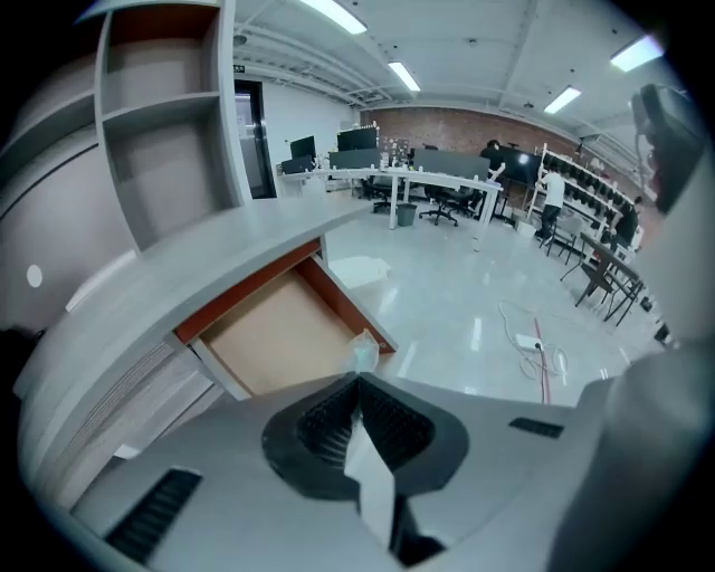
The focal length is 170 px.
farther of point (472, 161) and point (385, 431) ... point (472, 161)
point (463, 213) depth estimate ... 325 centimeters
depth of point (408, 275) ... 138 centimeters
